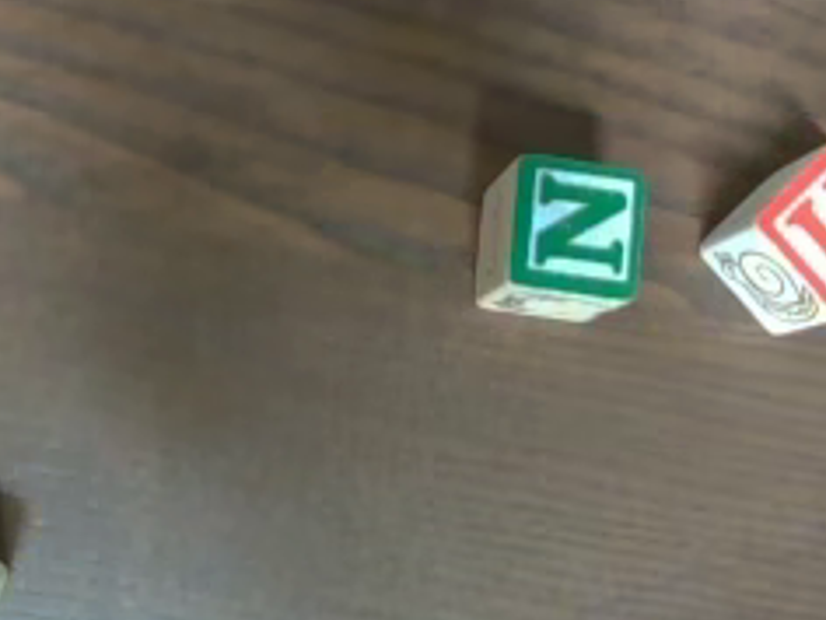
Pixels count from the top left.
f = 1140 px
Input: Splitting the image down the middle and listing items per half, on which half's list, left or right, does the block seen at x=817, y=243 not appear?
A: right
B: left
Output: B
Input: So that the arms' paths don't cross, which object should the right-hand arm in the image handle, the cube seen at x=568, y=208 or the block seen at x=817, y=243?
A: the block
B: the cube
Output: A
